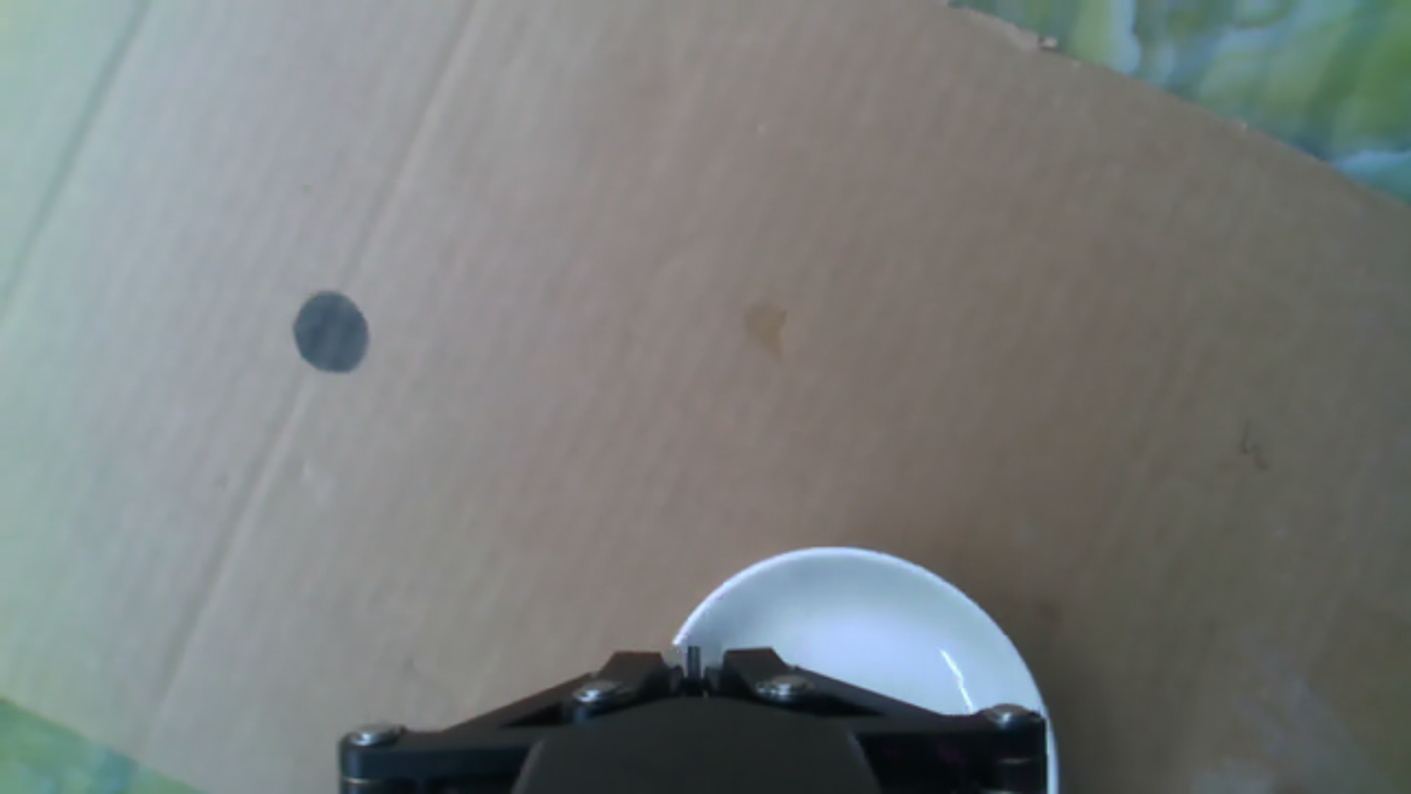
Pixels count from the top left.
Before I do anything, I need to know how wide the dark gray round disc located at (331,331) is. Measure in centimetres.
2.2
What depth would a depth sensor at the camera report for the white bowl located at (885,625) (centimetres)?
24.9
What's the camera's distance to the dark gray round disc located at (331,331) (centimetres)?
28.0
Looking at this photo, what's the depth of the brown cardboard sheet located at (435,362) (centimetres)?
27.9
